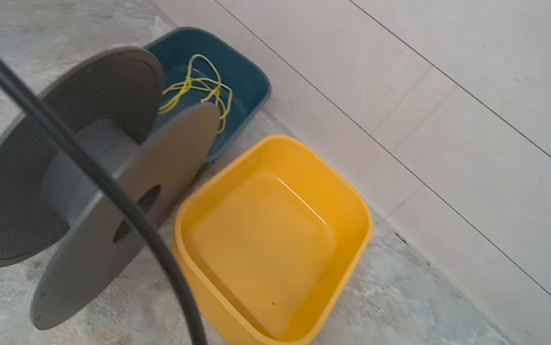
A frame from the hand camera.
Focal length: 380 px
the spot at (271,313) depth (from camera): 41 centimeters.
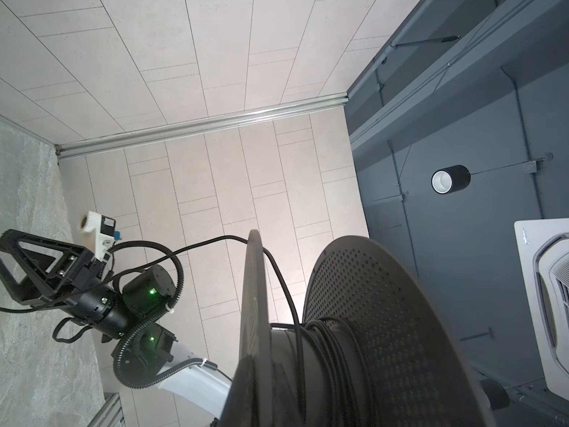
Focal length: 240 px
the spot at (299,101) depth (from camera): 87 centimeters.
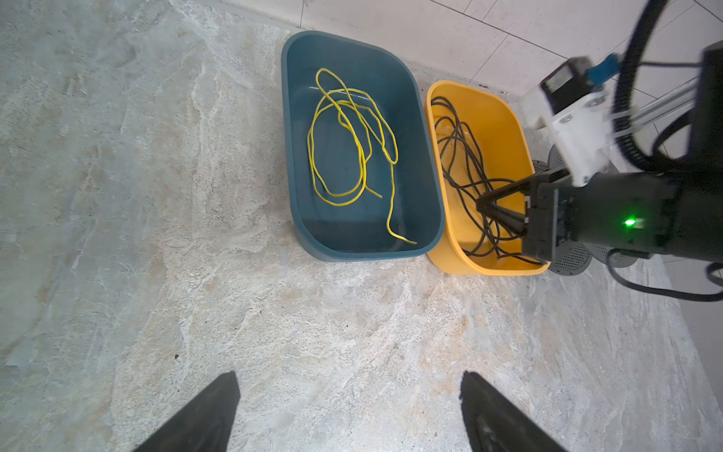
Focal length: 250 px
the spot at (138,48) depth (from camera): 28 centimeters.
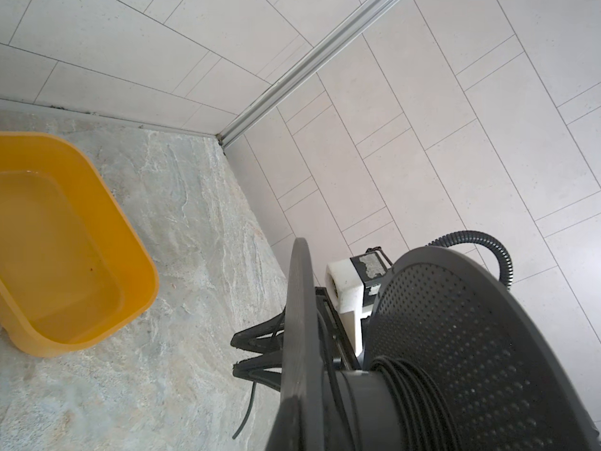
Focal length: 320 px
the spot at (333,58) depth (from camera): 79 centimeters.
